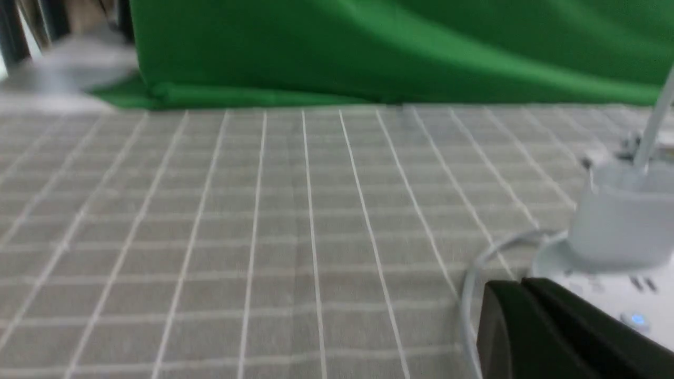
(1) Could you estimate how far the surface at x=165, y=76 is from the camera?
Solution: ~60.3 centimetres
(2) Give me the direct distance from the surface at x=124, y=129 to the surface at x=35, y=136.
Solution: ~9.1 centimetres
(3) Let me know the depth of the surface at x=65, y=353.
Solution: ~28.5 centimetres
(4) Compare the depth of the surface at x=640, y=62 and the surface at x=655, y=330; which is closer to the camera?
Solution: the surface at x=655, y=330
